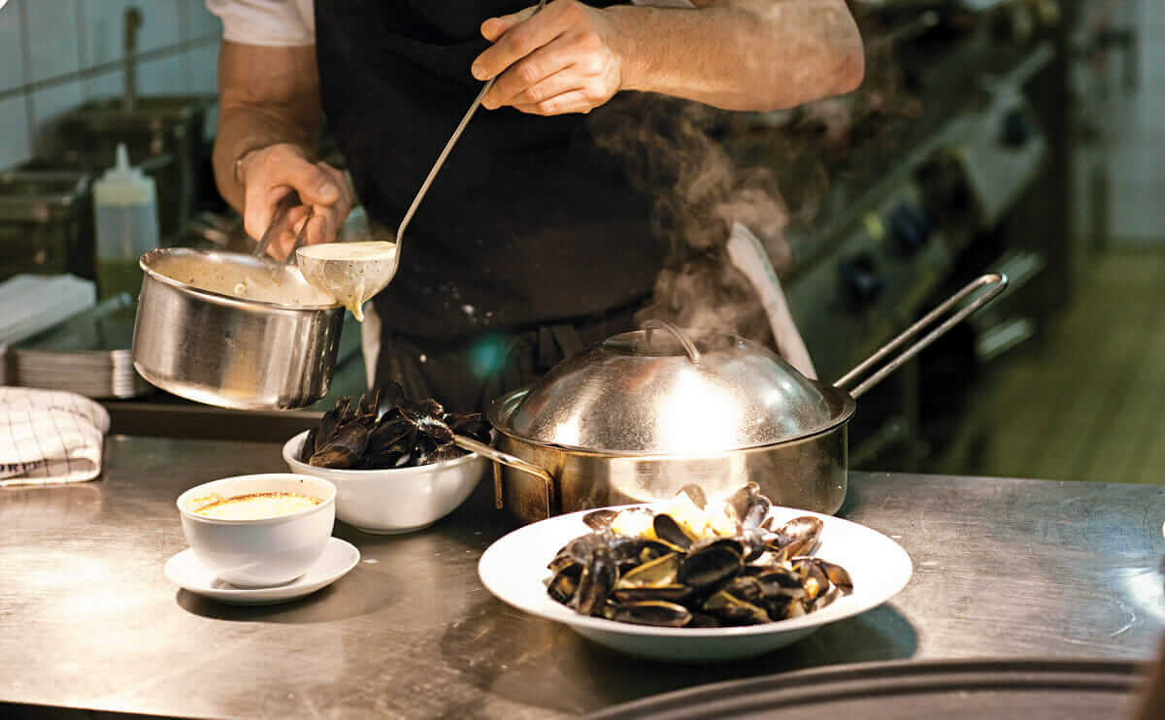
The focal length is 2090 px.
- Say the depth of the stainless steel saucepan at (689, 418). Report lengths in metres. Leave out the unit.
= 1.61
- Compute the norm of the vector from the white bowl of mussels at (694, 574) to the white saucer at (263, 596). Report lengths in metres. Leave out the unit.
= 0.34
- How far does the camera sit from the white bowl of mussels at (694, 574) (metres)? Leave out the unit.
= 1.42
